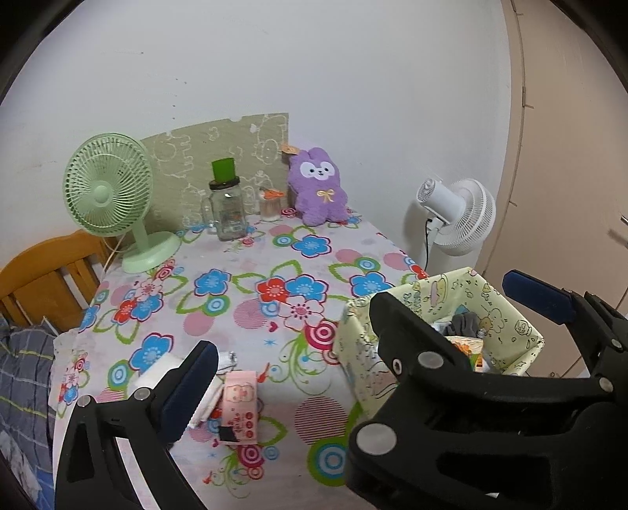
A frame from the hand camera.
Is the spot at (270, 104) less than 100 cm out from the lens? yep
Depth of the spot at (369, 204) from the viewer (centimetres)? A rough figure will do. about 79 cm
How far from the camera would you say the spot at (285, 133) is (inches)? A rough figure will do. about 22 in
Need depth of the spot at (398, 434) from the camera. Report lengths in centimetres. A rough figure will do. about 4 cm
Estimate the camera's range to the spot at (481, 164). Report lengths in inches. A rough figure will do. about 33 in
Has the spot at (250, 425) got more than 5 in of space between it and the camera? yep
